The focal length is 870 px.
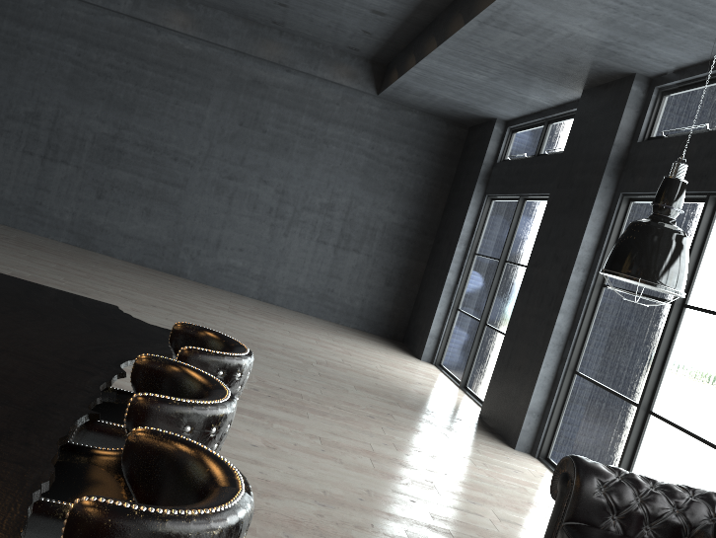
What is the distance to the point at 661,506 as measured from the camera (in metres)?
4.67

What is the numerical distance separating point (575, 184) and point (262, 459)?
502cm

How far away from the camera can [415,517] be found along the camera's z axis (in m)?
5.46

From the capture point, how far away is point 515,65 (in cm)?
960

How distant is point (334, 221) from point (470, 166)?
2444 mm

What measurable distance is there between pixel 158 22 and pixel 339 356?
648 cm

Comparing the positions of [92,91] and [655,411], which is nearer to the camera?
[655,411]

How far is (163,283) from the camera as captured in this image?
508 inches

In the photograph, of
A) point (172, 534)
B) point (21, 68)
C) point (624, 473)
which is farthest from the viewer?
point (21, 68)

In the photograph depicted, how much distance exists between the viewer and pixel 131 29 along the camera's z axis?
1400 cm

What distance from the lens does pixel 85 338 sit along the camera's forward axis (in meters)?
3.20

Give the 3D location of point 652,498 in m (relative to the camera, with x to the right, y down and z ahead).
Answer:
(1.55, 1.21, 4.69)

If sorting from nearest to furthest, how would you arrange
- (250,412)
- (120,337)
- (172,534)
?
(172,534)
(120,337)
(250,412)

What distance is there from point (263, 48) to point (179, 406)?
12.7m

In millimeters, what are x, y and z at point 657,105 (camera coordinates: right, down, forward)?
(2822, -1546, 8388)

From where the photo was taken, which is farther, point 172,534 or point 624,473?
point 624,473

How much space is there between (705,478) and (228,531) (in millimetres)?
5315

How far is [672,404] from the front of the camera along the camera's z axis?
665 cm

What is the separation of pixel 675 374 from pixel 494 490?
1625mm

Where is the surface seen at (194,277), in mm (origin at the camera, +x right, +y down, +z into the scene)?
(-2717, 147, 14449)

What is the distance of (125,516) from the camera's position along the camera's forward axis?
1301 mm

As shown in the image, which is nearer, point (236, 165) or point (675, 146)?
point (675, 146)

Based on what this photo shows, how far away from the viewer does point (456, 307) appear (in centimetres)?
1321
